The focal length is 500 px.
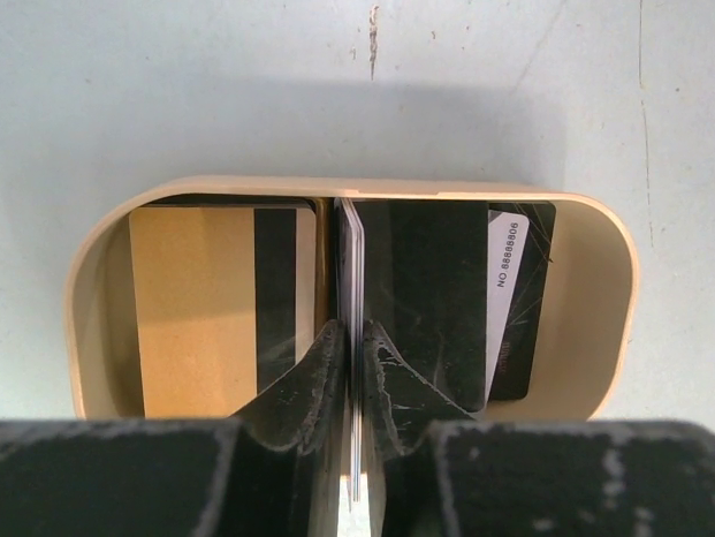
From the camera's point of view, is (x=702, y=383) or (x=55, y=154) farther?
(x=702, y=383)

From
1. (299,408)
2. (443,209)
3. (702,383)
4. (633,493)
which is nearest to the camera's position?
(633,493)

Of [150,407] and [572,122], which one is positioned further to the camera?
[572,122]

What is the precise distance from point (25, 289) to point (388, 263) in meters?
0.127

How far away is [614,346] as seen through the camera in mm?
188

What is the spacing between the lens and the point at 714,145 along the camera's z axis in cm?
22.3

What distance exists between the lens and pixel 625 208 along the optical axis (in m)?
0.220

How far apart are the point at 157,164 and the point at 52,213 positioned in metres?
0.039

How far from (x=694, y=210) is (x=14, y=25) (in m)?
0.279

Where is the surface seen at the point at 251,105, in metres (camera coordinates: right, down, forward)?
(-0.037, -0.057, 0.173)

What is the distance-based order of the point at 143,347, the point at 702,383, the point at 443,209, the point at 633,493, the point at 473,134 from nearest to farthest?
1. the point at 633,493
2. the point at 143,347
3. the point at 443,209
4. the point at 473,134
5. the point at 702,383

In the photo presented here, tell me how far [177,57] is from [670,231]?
22.3 cm

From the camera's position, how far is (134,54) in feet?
0.528

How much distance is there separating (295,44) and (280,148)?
1.40 inches

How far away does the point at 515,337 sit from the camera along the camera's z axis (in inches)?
8.03

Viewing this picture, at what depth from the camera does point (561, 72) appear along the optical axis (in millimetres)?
197

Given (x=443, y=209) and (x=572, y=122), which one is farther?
(x=572, y=122)

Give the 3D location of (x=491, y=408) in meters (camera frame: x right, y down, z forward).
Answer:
(0.057, 0.059, 0.208)

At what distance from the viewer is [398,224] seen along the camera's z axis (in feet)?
0.560

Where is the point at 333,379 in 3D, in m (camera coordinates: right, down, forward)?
(-0.005, 0.022, 0.098)

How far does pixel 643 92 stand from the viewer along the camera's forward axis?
207mm

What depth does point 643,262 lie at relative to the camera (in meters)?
0.231

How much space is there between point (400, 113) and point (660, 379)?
0.194m
